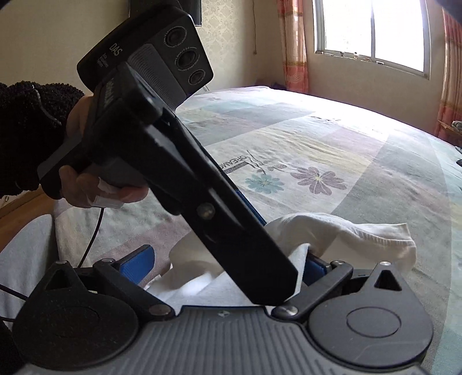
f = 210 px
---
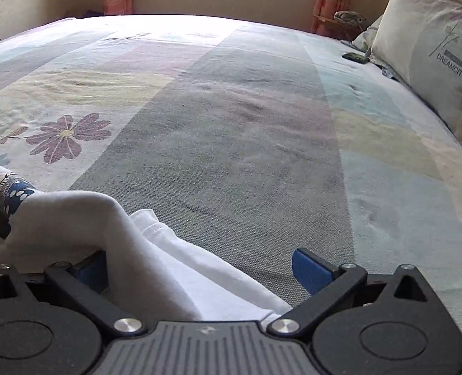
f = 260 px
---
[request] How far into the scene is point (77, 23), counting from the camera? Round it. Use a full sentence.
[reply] The camera is separated from point (77, 23) by 0.95 meters.
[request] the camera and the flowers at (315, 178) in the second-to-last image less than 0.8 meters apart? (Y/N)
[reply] Y.
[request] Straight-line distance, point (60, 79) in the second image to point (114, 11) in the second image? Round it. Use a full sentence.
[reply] The actual distance between point (60, 79) in the second image and point (114, 11) in the second image is close to 2.10 meters.
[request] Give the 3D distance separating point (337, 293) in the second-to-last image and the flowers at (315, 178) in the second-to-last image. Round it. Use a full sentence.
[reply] The actual distance between point (337, 293) in the second-to-last image and the flowers at (315, 178) in the second-to-last image is close to 0.35 meters.
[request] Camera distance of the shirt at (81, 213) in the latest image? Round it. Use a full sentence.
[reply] In camera coordinates, the shirt at (81, 213) in the latest image has a depth of 0.09 meters.
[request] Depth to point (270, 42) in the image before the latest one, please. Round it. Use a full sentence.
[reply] The distance between the lens and point (270, 42) in the image before the latest one is 2.12 meters.
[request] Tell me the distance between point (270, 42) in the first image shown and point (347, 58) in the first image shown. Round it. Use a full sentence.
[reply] The straight-line distance between point (270, 42) in the first image shown and point (347, 58) in the first image shown is 0.99 meters.
